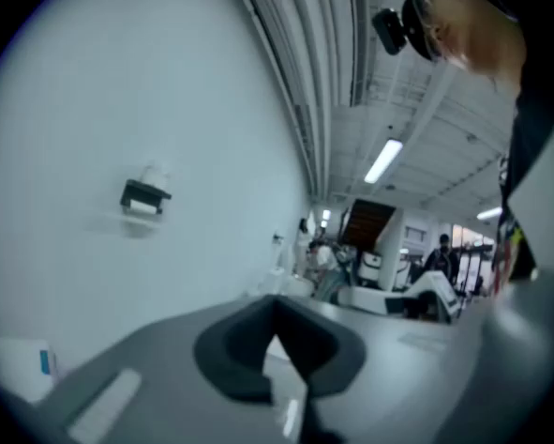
Estimate the camera's range to the spot at pixel (285,121).
A: 2.3 m
B: 1.5 m
Answer:
B
For this image, is the spot at pixel (322,201) less than 2.2 m away from the camera?
A: No
B: Yes
Answer:
A
I'm trying to tell which is farther from the camera, the spot at pixel (327,105) or the spot at pixel (288,159).
A: the spot at pixel (327,105)
B: the spot at pixel (288,159)
Answer:
B
